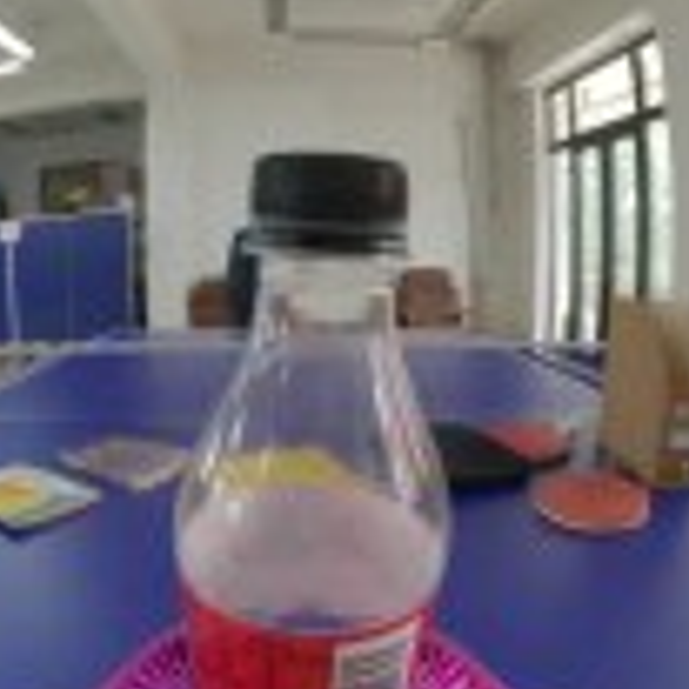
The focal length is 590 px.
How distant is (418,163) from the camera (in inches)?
251.60

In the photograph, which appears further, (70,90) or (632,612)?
(70,90)

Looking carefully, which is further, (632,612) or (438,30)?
(438,30)

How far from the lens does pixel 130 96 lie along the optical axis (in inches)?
240.49

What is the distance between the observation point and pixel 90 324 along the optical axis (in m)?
6.018

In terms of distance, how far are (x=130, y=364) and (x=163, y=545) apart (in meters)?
1.112

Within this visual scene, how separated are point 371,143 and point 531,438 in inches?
231.53

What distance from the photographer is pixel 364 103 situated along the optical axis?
622.2 cm

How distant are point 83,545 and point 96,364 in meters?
1.127

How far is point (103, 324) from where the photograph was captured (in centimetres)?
603.1

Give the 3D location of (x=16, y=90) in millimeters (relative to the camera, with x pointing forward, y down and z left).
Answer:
(5750, -3170, 3845)

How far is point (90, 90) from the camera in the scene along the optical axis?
5892 millimetres

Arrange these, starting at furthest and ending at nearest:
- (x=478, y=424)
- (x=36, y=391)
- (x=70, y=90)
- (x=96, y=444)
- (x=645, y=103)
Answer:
(x=70, y=90) → (x=645, y=103) → (x=36, y=391) → (x=478, y=424) → (x=96, y=444)

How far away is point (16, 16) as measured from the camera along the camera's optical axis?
4430 millimetres

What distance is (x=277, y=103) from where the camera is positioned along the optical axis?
611.5cm

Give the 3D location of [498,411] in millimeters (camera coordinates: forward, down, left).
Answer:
(1183, 134, -321)

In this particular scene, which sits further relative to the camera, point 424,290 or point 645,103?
point 424,290

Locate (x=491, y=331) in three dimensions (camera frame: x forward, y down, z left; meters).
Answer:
(6.728, -0.176, -1.728)

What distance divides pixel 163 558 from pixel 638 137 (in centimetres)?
475.4

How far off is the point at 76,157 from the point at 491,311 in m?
6.299

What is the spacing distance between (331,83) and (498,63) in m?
2.005

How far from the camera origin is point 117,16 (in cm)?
374.6

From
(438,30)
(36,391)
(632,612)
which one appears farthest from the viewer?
(438,30)
